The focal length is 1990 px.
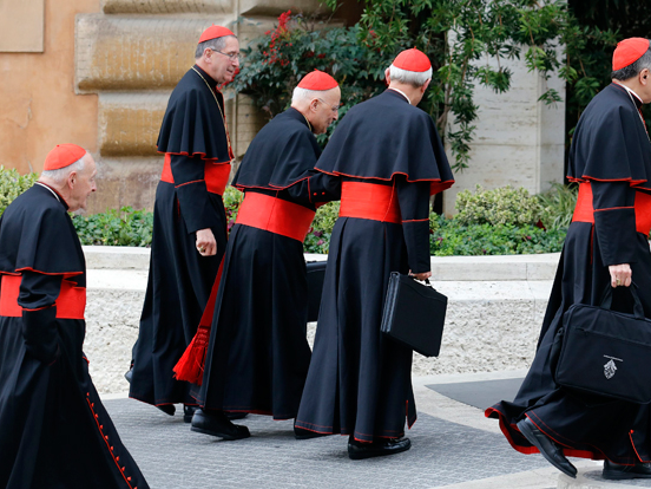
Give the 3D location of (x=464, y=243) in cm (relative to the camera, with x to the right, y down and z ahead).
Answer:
(113, 0, 1623)

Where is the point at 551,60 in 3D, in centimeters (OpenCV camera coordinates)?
(214, -174, 1887)

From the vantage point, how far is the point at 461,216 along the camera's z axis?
17844mm

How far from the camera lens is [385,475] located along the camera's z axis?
9.24 meters

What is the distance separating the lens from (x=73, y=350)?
25.1ft

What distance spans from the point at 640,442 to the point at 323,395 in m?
1.89

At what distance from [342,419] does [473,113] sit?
9448mm

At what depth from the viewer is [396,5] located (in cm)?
1858

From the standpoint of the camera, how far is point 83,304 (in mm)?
7797

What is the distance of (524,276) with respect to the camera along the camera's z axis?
47.6ft

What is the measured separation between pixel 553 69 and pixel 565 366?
11.4 metres

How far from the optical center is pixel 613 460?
28.1ft

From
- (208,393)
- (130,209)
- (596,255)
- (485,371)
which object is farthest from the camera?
(130,209)

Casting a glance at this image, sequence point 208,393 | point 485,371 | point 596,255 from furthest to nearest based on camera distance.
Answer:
point 485,371 > point 208,393 > point 596,255

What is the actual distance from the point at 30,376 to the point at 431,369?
7.11 m

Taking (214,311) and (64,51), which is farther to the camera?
(64,51)

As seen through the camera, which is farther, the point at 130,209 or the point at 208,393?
the point at 130,209

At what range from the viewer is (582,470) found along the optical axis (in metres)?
9.09

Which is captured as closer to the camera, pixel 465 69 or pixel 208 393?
pixel 208 393

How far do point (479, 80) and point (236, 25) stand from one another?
2.43m

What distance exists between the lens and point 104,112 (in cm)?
1995

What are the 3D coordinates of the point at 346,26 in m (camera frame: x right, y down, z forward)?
(0.21, -2.26, 20.64)

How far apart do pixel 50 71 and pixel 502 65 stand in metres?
4.63
